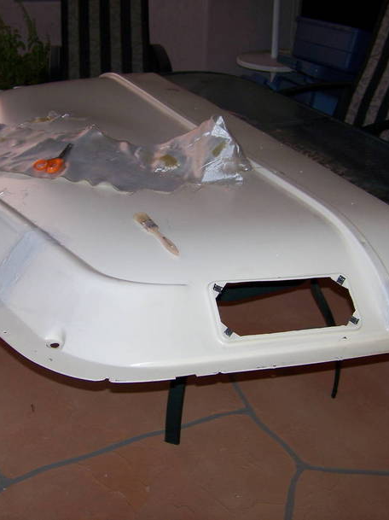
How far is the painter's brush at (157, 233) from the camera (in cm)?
137.8
